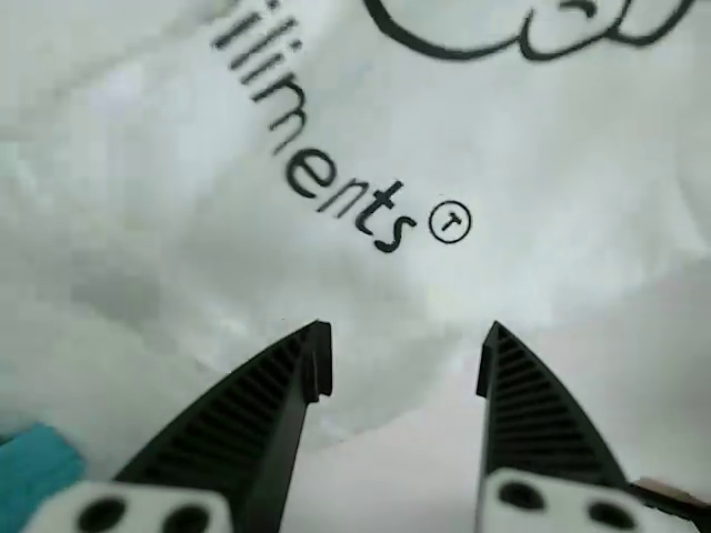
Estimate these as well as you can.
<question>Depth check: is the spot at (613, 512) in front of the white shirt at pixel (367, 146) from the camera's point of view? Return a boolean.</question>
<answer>true</answer>
